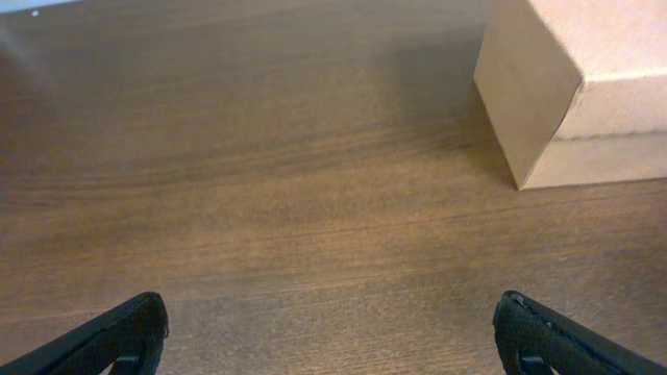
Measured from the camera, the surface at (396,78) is 0.338 meters away.
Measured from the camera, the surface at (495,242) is 0.231 meters away.
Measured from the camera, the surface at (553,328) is 0.071 meters away.
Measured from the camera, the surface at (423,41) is 0.366 meters away.
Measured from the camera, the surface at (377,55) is 0.362 meters away.
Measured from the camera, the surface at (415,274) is 0.226 meters away.
